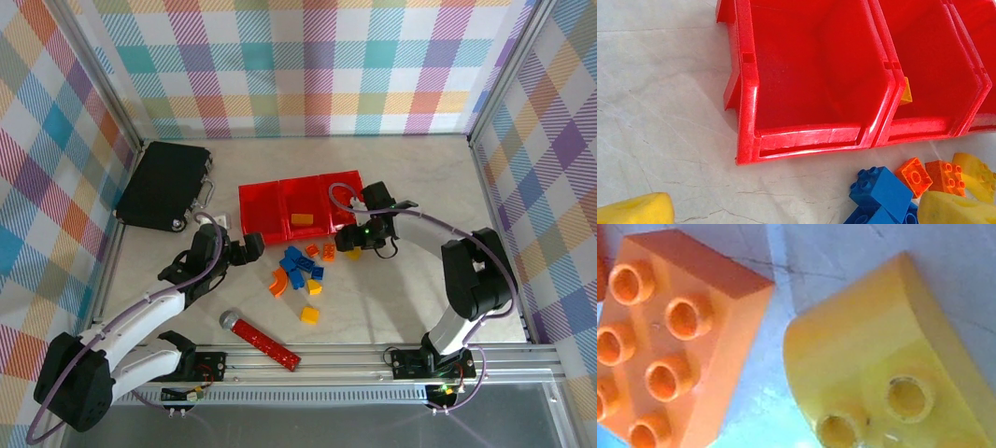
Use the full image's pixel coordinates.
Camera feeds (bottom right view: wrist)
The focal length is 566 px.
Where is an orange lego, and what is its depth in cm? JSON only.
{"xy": [668, 342], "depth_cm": 12.6}
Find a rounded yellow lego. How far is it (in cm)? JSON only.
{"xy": [897, 414], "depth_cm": 10.4}
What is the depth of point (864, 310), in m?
0.110
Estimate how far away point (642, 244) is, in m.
0.127
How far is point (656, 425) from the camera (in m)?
0.128
